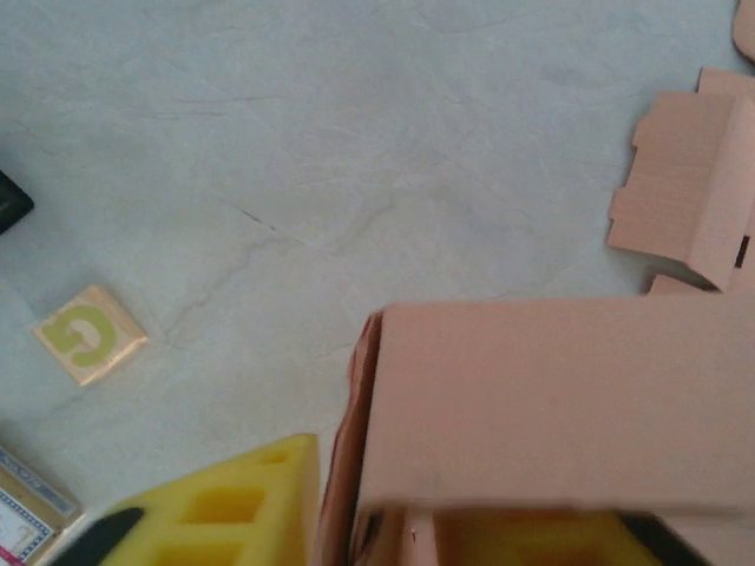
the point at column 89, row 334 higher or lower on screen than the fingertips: higher
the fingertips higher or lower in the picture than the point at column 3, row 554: higher
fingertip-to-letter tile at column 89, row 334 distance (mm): 149
